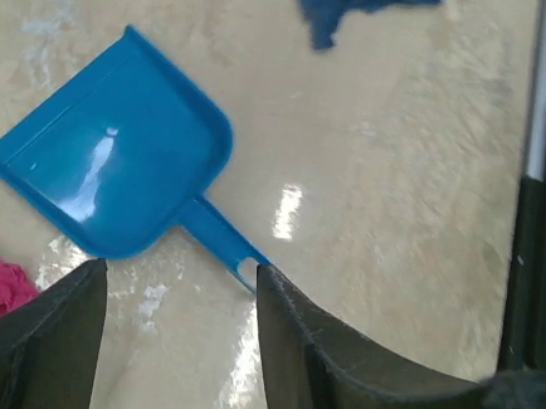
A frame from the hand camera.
Would a robot that believes the handle is further left than the blue plastic dustpan in this view be mistaken?
Options: no | yes
yes
After turning the printed photo 360 degrees, which side of the blue plastic dustpan is the handle on, left or right?
Options: left | right
right
If y increases upward from the bottom of the image, is the y of the handle minus the y of the blue plastic dustpan negative or positive?
Options: negative | positive
negative
